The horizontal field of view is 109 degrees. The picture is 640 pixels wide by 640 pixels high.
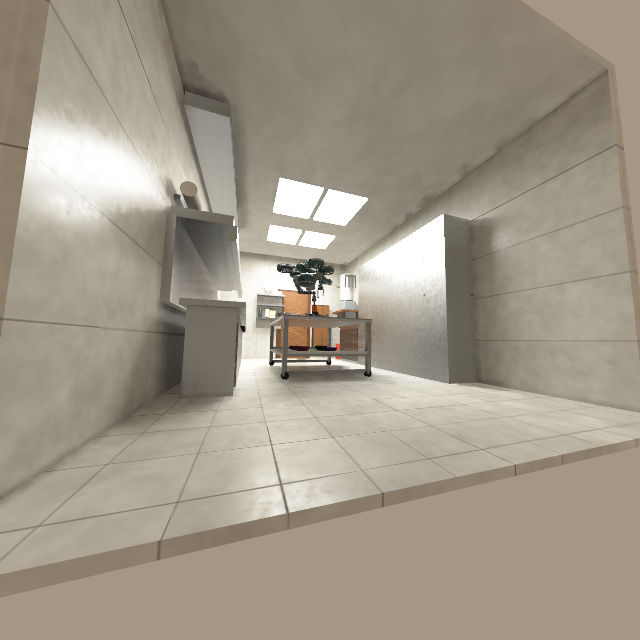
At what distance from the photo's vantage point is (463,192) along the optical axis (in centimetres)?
360.4

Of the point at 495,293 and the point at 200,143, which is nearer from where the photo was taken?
the point at 200,143

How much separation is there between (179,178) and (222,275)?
192.0 centimetres

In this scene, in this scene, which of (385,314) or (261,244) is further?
(261,244)

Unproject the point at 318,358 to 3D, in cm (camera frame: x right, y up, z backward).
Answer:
(-4.7, -121.2, -718.1)

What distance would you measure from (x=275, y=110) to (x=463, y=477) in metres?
3.666

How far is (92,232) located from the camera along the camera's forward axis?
1144 mm

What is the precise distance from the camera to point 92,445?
1158mm

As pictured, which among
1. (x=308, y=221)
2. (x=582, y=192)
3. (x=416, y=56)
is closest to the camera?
(x=416, y=56)

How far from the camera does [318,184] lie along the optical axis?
385.1 centimetres

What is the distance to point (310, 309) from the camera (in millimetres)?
7285

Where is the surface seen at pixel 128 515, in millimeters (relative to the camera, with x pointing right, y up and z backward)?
(-594, -606, -707)

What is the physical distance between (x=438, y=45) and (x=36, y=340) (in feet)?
11.456

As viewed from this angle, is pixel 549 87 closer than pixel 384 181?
Yes

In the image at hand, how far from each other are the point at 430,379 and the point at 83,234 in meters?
3.849

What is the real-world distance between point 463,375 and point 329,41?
12.938 ft

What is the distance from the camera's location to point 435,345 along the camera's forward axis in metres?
3.352

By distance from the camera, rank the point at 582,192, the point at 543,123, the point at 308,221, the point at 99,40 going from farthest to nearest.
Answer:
the point at 308,221, the point at 543,123, the point at 582,192, the point at 99,40

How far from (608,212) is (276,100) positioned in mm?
3494

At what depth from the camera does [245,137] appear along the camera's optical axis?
2.981 meters

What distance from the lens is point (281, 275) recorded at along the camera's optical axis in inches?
280.99

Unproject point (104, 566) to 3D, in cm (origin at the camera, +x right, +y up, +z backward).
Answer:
(-55.1, -63.0, -58.3)

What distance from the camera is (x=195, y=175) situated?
3.106 m
